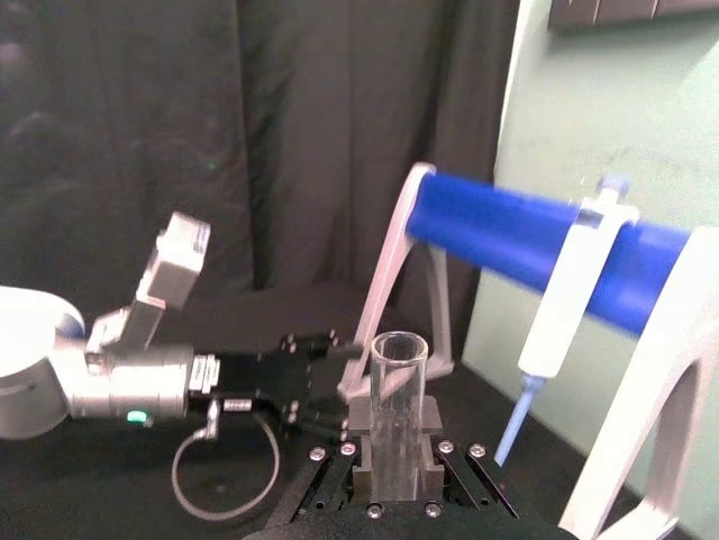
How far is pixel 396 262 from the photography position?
0.497 meters

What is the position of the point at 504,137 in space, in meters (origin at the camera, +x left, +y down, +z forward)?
(-0.295, -0.269, 0.889)

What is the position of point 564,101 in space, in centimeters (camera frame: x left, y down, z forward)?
(-35.7, -29.3, 76.1)

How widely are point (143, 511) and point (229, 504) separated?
7.2cm

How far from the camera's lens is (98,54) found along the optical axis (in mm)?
588

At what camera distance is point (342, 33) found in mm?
713

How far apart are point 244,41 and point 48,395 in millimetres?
565

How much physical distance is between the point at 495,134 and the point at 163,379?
77.5cm

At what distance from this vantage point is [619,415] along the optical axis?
277 mm

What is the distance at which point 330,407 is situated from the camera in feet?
1.713

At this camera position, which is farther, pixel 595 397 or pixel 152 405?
pixel 595 397

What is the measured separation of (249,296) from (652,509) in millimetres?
632

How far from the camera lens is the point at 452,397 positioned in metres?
0.563

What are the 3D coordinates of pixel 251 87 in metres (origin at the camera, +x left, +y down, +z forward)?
(0.170, -0.291, 0.697)

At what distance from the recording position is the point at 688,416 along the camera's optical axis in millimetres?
320

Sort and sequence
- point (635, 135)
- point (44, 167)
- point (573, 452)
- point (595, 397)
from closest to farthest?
1. point (573, 452)
2. point (44, 167)
3. point (635, 135)
4. point (595, 397)

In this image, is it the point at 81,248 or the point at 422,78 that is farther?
the point at 422,78

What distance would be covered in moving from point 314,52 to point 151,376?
581 mm

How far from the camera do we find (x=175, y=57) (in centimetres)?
62.2

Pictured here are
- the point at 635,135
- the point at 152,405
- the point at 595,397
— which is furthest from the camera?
the point at 595,397

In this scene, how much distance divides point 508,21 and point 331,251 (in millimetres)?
532

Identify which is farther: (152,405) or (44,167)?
(44,167)

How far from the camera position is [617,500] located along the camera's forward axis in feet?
1.395
